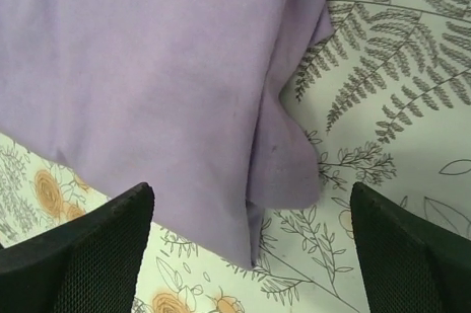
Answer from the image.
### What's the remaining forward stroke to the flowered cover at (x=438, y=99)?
Roughly 1.9 centimetres

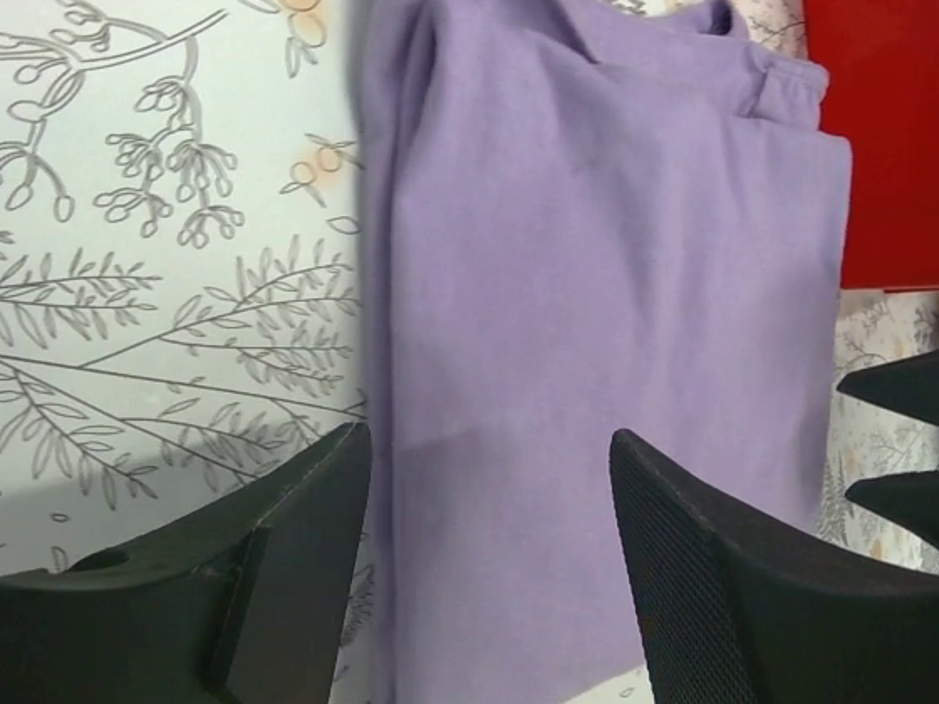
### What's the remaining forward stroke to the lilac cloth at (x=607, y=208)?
Roughly 8.8 centimetres

